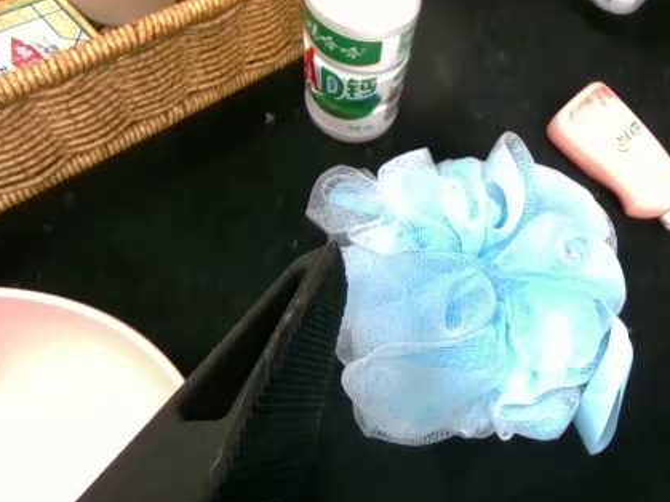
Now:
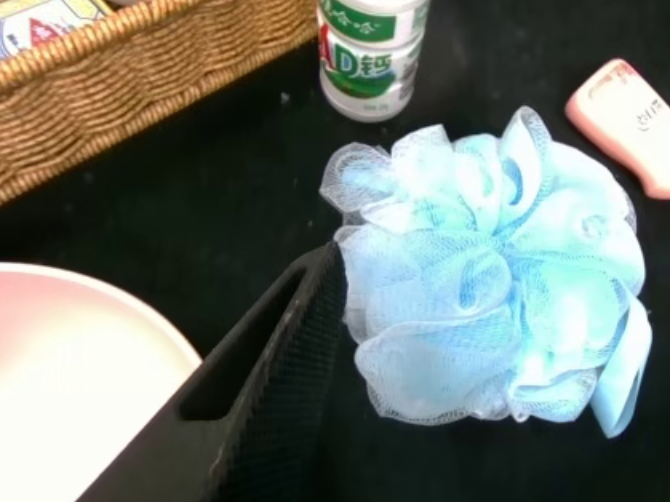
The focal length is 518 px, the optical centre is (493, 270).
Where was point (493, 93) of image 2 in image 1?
[476, 114]
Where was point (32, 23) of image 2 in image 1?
[14, 42]
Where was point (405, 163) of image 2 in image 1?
[391, 186]
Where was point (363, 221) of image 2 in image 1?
[350, 242]
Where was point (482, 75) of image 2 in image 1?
[465, 97]
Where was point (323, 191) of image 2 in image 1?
[310, 213]
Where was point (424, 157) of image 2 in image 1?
[410, 180]
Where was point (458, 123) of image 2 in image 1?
[442, 145]
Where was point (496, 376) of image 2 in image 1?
[481, 396]
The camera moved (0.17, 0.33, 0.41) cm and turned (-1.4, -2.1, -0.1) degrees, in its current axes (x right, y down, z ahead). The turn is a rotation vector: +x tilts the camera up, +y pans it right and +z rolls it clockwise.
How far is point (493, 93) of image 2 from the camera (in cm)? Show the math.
Same point in image 1: (476, 114)
Lens distortion: small
Without the rotation = (476, 114) rotated by (1.4, 2.1, 0.1) degrees = (495, 100)
Shift in y = 100 - 93 = 7 px, too small to triangulate
Depth ~ 32.7 cm
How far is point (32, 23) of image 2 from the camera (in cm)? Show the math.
Same point in image 1: (14, 42)
Lens distortion: small
Without the rotation = (14, 42) rotated by (1.4, 2.1, 0.1) degrees = (44, 34)
Shift in x = 44 - 32 = 12 px
Pixels from centre = 44 - 493 = -449 px
Depth = (focal length * move right - pixels from centre * move ahead) / shift = (518 * 0.17 - (-449) * 0.41) / 12 = (88.06 - (-184.09)) / 12 = 272.15 / 12 = 22.7 cm
